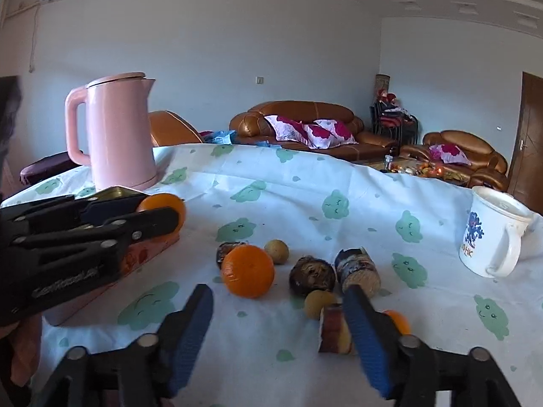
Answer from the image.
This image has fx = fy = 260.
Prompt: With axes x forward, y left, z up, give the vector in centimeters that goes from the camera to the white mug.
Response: (22.0, -25.7, -0.2)

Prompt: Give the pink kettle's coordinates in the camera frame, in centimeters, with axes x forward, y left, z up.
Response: (36.7, 28.3, 19.7)

